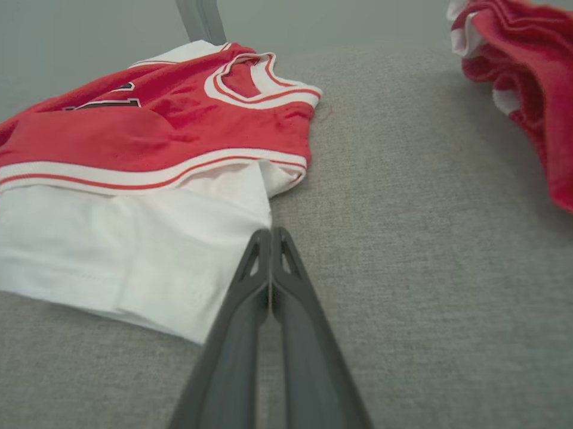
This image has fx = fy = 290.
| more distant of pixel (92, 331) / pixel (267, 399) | Pixel (92, 331). |
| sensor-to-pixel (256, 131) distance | 18.8cm. |
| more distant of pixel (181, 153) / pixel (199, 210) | Pixel (181, 153). |
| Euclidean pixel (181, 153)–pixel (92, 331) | 10.1cm. |
